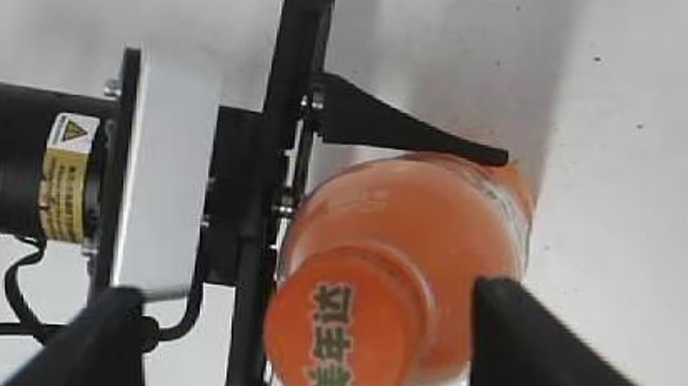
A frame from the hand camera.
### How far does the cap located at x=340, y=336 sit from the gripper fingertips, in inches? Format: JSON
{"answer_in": 1.1}

